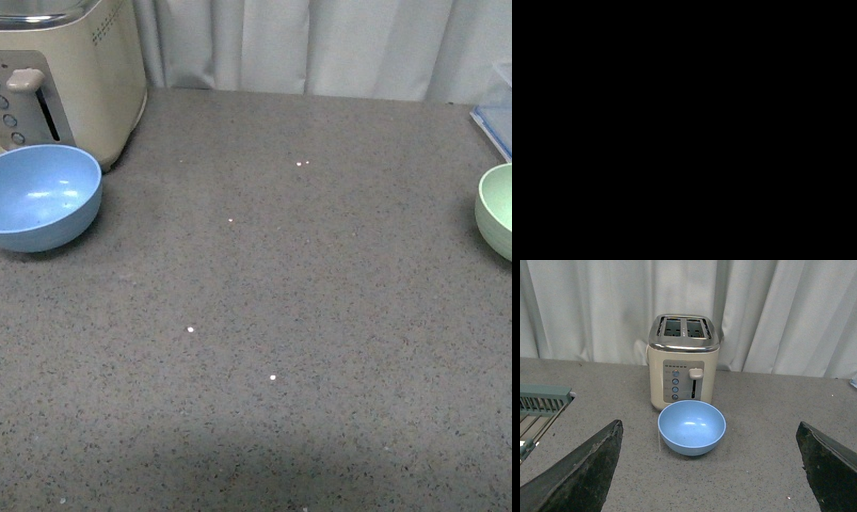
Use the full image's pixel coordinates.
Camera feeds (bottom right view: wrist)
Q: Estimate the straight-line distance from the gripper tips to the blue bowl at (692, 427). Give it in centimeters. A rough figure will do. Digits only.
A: 38
